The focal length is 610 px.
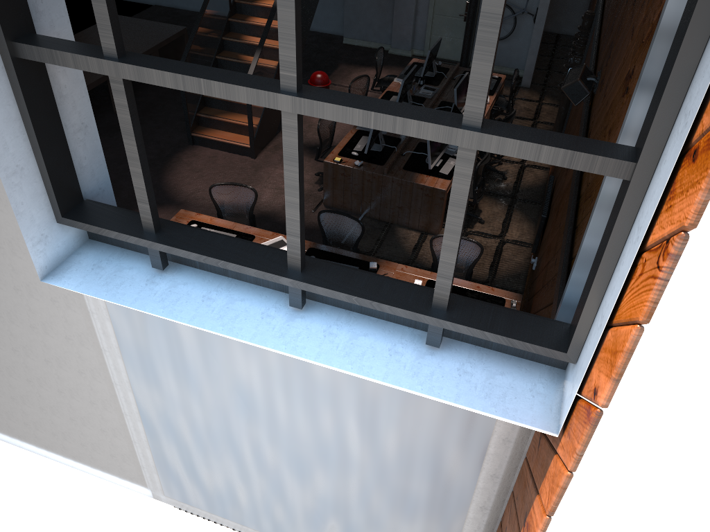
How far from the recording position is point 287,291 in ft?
9.25

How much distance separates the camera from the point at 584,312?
7.01ft

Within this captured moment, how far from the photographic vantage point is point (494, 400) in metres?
2.40

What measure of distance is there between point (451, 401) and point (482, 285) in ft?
14.2

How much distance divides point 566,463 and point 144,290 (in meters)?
1.91

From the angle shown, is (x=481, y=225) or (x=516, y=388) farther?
(x=481, y=225)

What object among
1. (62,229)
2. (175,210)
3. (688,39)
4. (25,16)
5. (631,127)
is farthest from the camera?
(175,210)

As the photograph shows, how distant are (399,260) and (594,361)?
6031 millimetres

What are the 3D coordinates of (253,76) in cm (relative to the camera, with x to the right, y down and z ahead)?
(-35, -66, 215)

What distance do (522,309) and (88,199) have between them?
546 cm

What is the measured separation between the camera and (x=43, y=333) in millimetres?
4289

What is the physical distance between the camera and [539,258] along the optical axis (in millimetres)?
7163

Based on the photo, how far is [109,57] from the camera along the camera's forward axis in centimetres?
222

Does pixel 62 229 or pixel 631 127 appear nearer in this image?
pixel 631 127

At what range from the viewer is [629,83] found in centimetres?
298

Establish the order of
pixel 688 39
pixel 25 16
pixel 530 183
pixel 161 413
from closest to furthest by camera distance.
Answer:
pixel 688 39 → pixel 25 16 → pixel 161 413 → pixel 530 183

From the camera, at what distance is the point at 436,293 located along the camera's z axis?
2385 mm

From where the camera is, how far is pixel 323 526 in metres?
4.63

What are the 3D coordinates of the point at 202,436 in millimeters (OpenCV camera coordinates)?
(-1098, 1228, 4418)

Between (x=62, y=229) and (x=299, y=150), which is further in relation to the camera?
(x=62, y=229)

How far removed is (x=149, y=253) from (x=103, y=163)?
1.90 feet

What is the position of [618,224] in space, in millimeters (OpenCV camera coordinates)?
(810, -127, 1894)

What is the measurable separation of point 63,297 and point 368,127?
9.11 feet
